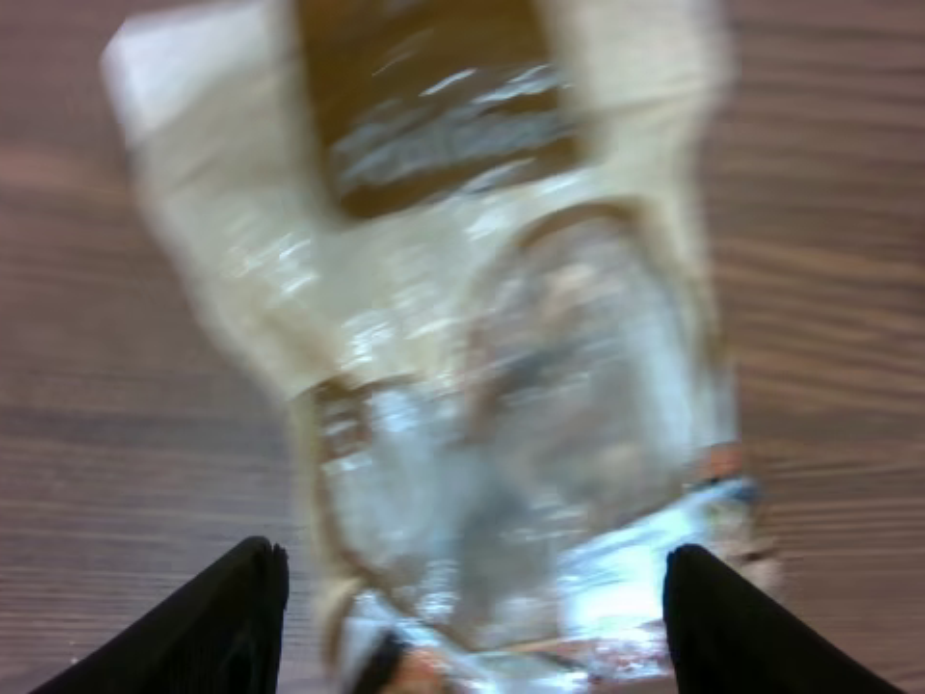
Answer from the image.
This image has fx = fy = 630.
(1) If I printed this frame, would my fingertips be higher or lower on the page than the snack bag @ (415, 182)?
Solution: lower
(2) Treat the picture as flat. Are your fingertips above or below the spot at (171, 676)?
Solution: above
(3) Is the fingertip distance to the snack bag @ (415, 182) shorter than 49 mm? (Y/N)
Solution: N
